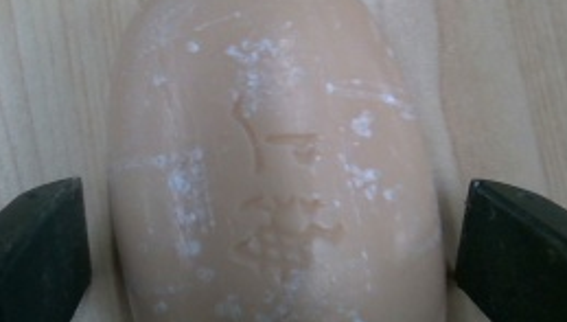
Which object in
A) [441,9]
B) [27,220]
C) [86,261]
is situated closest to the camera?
[27,220]

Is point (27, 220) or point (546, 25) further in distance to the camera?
point (546, 25)

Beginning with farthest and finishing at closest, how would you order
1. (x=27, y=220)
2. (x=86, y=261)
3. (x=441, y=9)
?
(x=441, y=9) > (x=86, y=261) > (x=27, y=220)

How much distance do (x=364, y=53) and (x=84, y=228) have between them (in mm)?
63

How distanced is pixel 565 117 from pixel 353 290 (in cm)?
7.2

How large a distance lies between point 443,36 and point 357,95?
0.145ft

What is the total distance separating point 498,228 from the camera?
81 millimetres

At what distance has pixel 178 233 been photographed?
0.247ft

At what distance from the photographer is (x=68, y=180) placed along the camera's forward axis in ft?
0.269

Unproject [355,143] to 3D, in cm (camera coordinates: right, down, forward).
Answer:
(1.2, -0.3, 8.0)

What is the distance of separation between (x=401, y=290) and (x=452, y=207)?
0.119 ft

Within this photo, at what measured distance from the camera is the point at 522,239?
7.6 centimetres

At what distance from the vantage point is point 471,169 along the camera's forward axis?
110mm

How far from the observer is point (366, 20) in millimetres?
91

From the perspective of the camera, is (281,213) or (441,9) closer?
(281,213)

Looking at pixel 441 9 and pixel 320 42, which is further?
pixel 441 9

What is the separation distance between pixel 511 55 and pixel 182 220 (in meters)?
0.086

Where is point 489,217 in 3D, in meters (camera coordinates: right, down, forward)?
(0.034, 0.010, 0.083)

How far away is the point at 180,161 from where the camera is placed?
0.252 ft

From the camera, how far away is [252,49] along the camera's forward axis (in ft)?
0.266

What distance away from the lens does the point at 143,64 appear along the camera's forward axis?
3.22 inches

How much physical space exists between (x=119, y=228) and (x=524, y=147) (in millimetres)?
89

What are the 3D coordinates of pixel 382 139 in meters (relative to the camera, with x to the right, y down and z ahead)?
(0.016, -0.004, 0.082)
